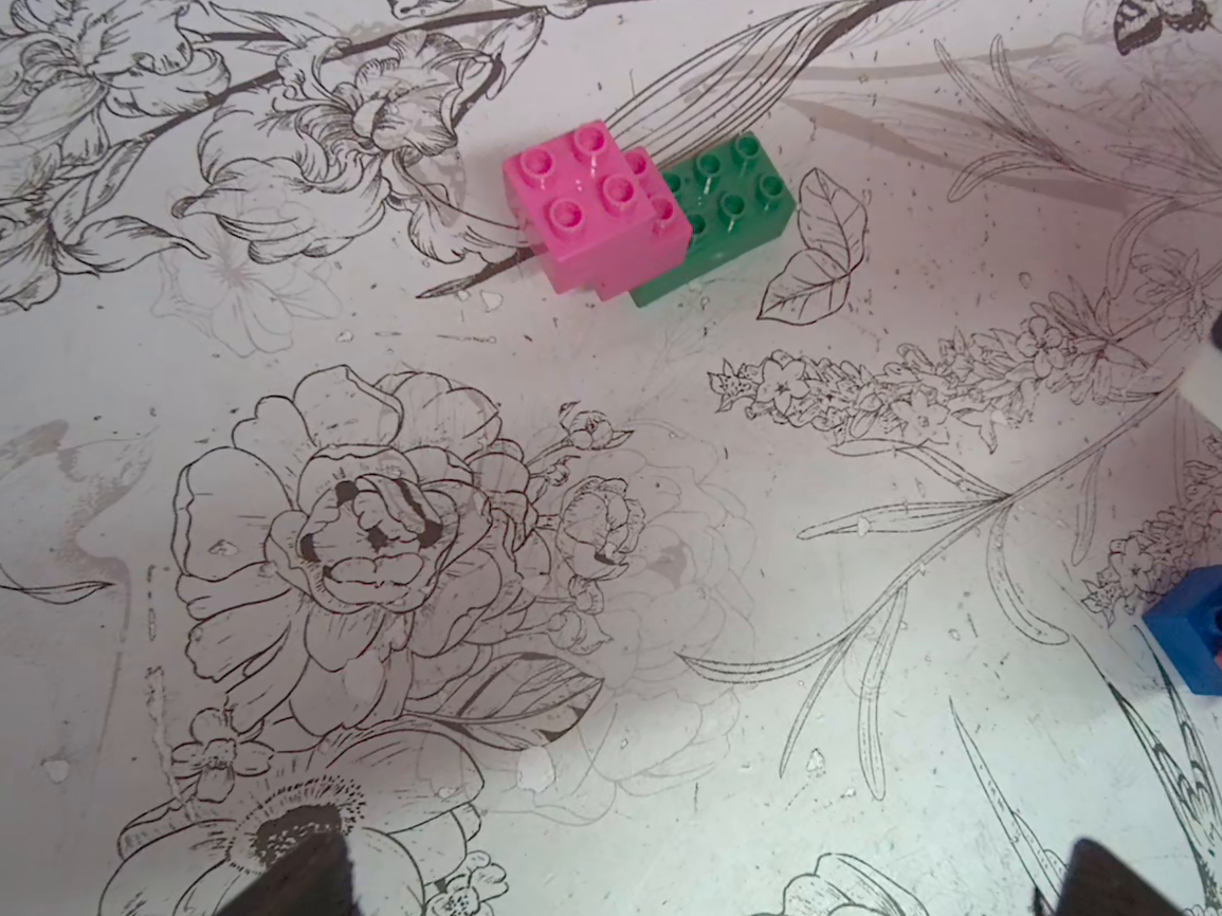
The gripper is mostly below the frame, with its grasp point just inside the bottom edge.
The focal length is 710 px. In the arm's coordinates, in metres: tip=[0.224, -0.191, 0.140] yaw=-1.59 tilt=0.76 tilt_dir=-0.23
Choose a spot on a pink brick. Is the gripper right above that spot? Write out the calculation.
Pink brick: at (587, 195)
Going straight down, the gripper lands at: (627, 773)
Error right in the picture: about -0.020 m
Error up in the picture: about 0.144 m
Picture right, in the arm's axes = (cos(yaw), sin(yaw)) = (cos(-1.59), sin(-1.59)) = (-0.019, -1.000)
Picture up, in the arm's axes = (-sin(yaw), cos(yaw)) = (1.000, -0.019)
Move = error right * picture right + error up * picture up = -0.020 * (-0.019, -1.000) + 0.144 * (1.000, -0.019) = (0.144, 0.017) m
Target = tip + move = (0.224, -0.191) + (0.144, 0.017) = (0.368, -0.174) m
Length of the move = sqrt(0.144^2 + 0.017^2) = 0.145 m
Lined up (within 0.02 m)? 0.145 >= 0.02, so no
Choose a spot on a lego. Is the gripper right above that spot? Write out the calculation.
Lego: at (1216, 601)
Going straight down, the gripper lands at: (627, 773)
Error right in the picture: about 0.196 m
Error up in the picture: about 0.048 m
Picture right, in the arm's axes = (cos(yaw), sin(yaw)) = (cos(-1.59), sin(-1.59)) = (-0.019, -1.000)
Picture up, in the arm's axes = (-sin(yaw), cos(yaw)) = (1.000, -0.019)
Move = error right * picture right + error up * picture up = 0.196 * (-0.019, -1.000) + 0.048 * (1.000, -0.019) = (0.044, -0.197) m
Target = tip + move = (0.224, -0.191) + (0.044, -0.197) = (0.268, -0.388) m
Length of the move = sqrt(0.044^2 + (-0.197)^2) = 0.202 m
Lined up (within 0.02 m)? 0.202 >= 0.02, so no
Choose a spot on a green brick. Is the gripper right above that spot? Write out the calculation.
Green brick: at (735, 200)
Going straight down, the gripper lands at: (627, 773)
Error right in the picture: about 0.031 m
Error up in the picture: about 0.174 m
Picture right, in the arm's axes = (cos(yaw), sin(yaw)) = (cos(-1.59), sin(-1.59)) = (-0.019, -1.000)
Picture up, in the arm's axes = (-sin(yaw), cos(yaw)) = (1.000, -0.019)
Move = error right * picture right + error up * picture up = 0.031 * (-0.019, -1.000) + 0.174 * (1.000, -0.019) = (0.173, -0.034) m
Target = tip + move = (0.224, -0.191) + (0.173, -0.034) = (0.397, -0.225) m
Length of the move = sqrt(0.173^2 + (-0.034)^2) = 0.176 m
Lined up (within 0.02 m)? 0.176 >= 0.02, so no
